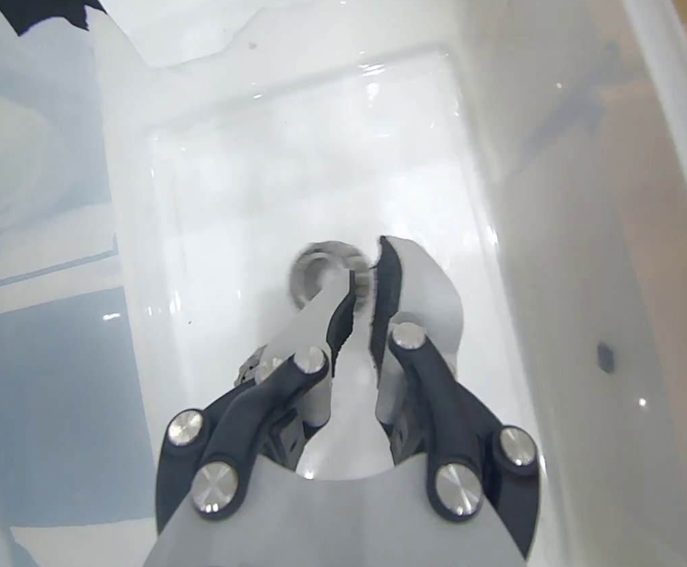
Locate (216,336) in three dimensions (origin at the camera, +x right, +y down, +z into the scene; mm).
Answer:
(-67, 27, 172)

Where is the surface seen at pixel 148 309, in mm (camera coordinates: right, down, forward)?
(-106, 14, 178)

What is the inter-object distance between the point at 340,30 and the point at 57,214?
0.515 metres

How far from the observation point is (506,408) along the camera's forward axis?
0.150 metres

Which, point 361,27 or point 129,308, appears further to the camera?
point 129,308

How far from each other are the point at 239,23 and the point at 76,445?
0.527 m

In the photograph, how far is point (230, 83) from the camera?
0.172m

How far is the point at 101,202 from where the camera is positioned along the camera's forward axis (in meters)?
0.466

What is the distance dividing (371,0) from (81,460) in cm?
57.8

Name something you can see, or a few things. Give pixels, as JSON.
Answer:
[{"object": "clear plastic bin", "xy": [640, 259]}, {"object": "small metal ring", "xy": [315, 268]}]

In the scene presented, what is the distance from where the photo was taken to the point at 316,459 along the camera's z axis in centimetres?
16.4

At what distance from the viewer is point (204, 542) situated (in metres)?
0.054

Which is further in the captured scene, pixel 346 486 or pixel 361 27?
pixel 361 27

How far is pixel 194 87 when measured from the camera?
0.175 meters

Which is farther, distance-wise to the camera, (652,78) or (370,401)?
(370,401)

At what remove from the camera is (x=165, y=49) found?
133 mm

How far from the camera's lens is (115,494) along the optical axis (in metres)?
0.407

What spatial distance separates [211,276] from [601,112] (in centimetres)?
17.2
